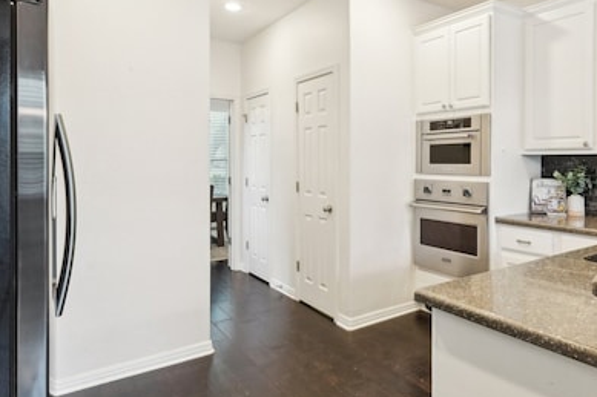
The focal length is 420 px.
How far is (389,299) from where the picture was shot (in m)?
3.42

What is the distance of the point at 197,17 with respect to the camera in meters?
2.74

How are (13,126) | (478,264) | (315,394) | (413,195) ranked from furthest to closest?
(413,195)
(478,264)
(315,394)
(13,126)

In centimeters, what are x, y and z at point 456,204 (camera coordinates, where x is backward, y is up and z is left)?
(-302, -5, -119)

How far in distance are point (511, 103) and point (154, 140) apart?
2.45 metres

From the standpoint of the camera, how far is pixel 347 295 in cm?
325

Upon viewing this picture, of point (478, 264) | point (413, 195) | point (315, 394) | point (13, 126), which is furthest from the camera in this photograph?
point (413, 195)

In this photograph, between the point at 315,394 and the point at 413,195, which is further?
the point at 413,195

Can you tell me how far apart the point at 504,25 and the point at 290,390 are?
108 inches

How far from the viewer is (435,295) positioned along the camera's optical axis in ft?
3.88

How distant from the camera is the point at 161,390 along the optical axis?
259cm

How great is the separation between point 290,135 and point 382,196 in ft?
3.85

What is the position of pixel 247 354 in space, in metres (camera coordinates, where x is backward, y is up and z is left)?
(-2.95, -1.00, 0.30)

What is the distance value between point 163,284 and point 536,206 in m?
2.63

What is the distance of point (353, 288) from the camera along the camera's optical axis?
3.23 meters

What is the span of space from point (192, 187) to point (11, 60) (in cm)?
170

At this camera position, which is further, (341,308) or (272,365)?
(341,308)

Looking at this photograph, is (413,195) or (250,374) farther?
(413,195)

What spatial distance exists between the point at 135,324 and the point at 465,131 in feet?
8.17

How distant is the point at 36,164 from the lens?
47.1 inches

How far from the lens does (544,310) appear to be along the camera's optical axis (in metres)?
1.02

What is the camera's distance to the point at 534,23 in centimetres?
274

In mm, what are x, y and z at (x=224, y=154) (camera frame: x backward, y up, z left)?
(-6041, 641, 969)
